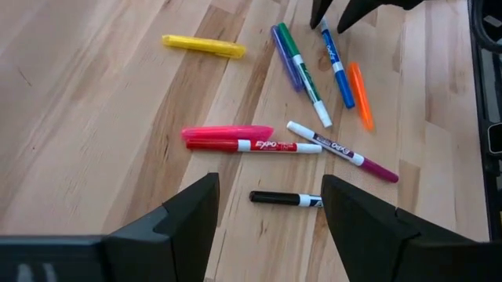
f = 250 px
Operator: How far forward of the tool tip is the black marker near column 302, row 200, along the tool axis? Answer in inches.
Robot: Around 4.4 inches to go.
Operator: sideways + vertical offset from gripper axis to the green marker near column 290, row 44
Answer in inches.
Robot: The gripper should go 1.3 inches to the right and 2.5 inches up.
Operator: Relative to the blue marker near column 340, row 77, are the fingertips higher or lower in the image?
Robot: The fingertips are lower in the image.
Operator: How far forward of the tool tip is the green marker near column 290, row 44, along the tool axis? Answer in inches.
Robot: Around 8.5 inches to go.
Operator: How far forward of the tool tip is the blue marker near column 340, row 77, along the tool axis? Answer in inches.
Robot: Around 8.4 inches to go.
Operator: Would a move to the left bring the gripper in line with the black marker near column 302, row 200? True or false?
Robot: False
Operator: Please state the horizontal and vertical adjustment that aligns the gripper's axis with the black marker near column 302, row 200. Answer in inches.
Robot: To center the black marker near column 302, row 200 on the tool axis, the gripper moves 1.4 inches to the right and 3.0 inches down.
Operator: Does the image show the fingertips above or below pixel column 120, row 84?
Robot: The fingertips appear below pixel column 120, row 84 in the image.
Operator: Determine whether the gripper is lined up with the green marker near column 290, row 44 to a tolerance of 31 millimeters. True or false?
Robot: False
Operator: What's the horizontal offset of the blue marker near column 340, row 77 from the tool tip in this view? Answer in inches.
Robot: Looks like 3.7 inches to the right.
